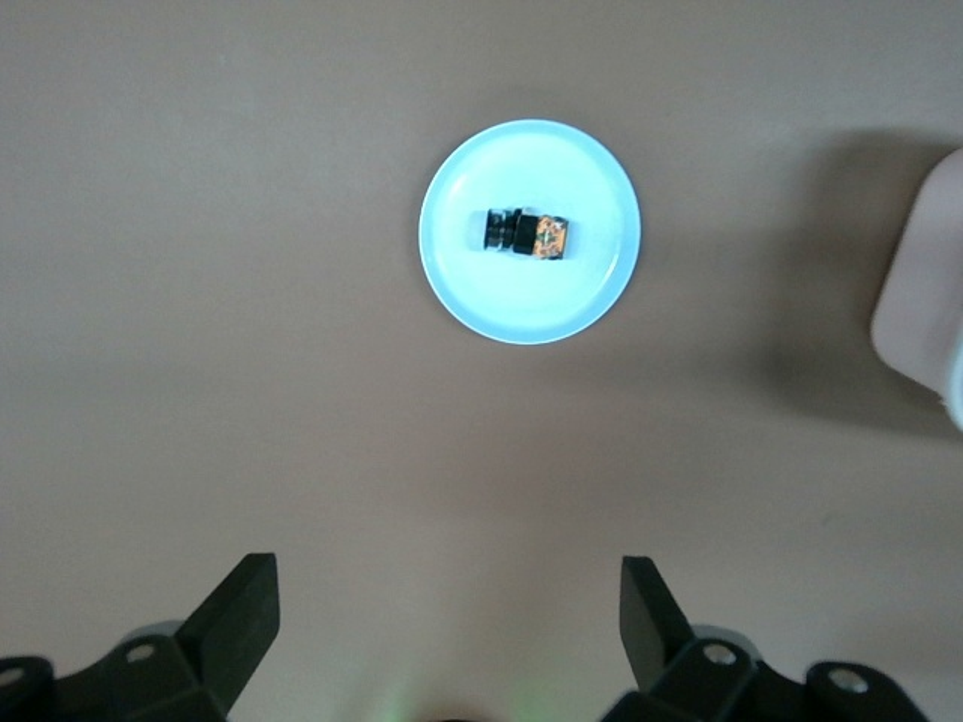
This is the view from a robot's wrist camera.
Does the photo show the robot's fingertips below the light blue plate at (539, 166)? Yes.
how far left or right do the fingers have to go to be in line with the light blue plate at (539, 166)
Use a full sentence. The left-right offset of the light blue plate at (539, 166) with respect to the end effector is 54 mm to the right.
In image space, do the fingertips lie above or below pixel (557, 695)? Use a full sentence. The fingertips appear above pixel (557, 695) in the photo.
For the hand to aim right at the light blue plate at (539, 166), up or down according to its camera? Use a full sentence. To be aimed dead at the light blue plate at (539, 166), I should move in my camera view up.
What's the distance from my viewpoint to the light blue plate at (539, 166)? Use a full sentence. The light blue plate at (539, 166) lies at roughly 487 mm from the camera.
